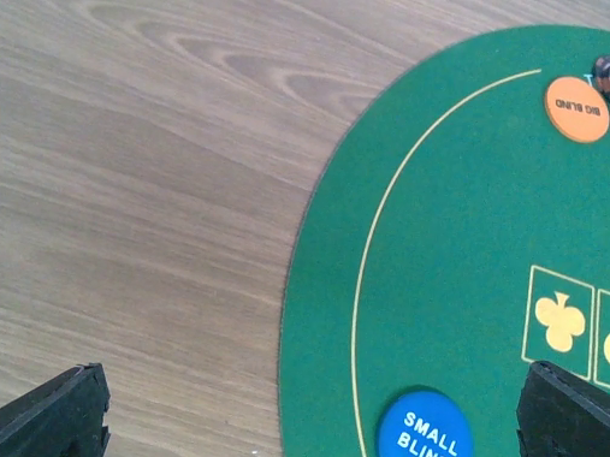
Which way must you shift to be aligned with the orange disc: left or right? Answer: right
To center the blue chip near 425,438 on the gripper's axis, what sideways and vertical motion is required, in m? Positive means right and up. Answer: (0.055, -0.116)
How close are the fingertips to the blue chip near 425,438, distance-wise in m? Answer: 0.155
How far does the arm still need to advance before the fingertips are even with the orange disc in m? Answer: 0.247
